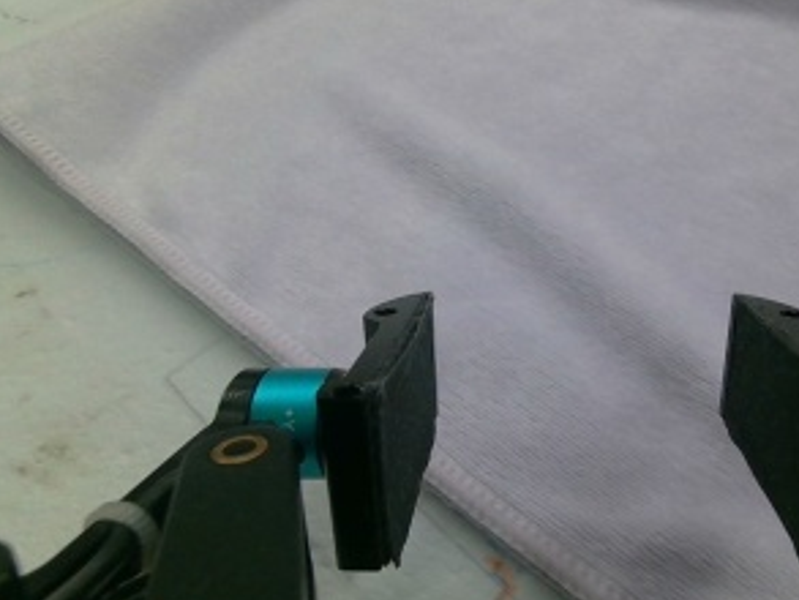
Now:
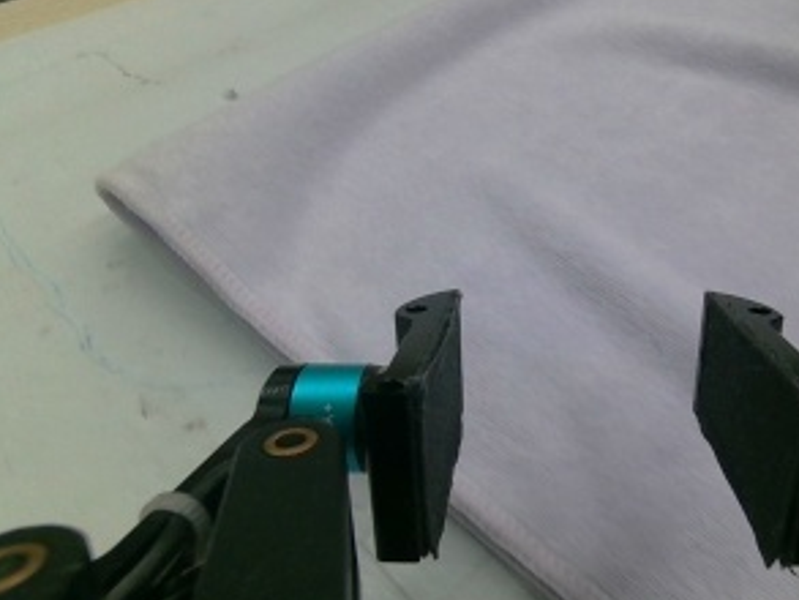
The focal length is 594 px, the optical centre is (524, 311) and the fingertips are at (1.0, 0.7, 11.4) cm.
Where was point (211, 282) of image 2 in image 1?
[60, 178]
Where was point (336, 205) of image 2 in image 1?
[186, 109]
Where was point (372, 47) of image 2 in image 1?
out of view
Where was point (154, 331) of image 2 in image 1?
out of view
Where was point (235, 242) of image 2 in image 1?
[72, 133]
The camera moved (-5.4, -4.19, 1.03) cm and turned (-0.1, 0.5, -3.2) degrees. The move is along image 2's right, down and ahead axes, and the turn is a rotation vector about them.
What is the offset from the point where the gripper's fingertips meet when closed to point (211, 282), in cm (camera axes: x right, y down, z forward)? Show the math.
In image 1: (60, 178)
Lens distortion: small
Without the rotation = (60, 178) rotated by (0.1, -0.5, 3.2) degrees = (60, 150)
Parallax in x = 60 − 211 = -151 px
Pixels from centre = 60 − 524 = -464 px
Depth = (focal length × move right − pixels from centre × move ahead) ÷ parallax = (594 × (-5.4) − (-464) × 1.03) ÷ (-151) = (-3207.6 − (-477.92)) ÷ (-151) = -2729.68 ÷ (-151) = 18.1 cm
Right of the camera = (x − centre x) × depth ÷ focal length = (211 − 524) × 18.1 ÷ 594 = -9.5 cm
Down from the camera = (y − centre y) × depth ÷ focal length = (282 − 311) × 18.1 ÷ 594 = -0.9 cm
Offset = (right, down, depth) − fingertips = (-9.5, -0.9, 18.1) − (1.0, 0.7, 11.4) = (-10.5, -1.6, 6.7) cm
Between the fingers? no
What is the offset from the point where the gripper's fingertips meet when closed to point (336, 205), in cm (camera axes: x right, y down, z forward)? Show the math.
In image 1: (186, 109)
Lens distortion: small
Without the rotation = (186, 109) rotated by (0.1, -0.5, 3.2) degrees = (191, 88)
Parallax in x = 191 − 336 = -145 px
Pixels from centre = 191 − 524 = -333 px
Depth = (focal length × move right − pixels from centre × move ahead) ÷ parallax = (594 × (-5.4) − (-333) × 1.03) ÷ (-145) = (-3207.6 − (-342.99)) ÷ (-145) = -2864.61 ÷ (-145) = 19.8 cm
Right of the camera = (x − centre x) × depth ÷ focal length = (336 − 524) × 19.8 ÷ 594 = -6.3 cm
Down from the camera = (y − centre y) × depth ÷ focal length = (205 − 311) × 19.8 ÷ 594 = -3.5 cm
Offset = (right, down, depth) − fingertips = (-6.3, -3.5, 19.8) − (1.0, 0.7, 11.4) = (-7.3, -4.2, 8.4) cm
Between the fingers? no
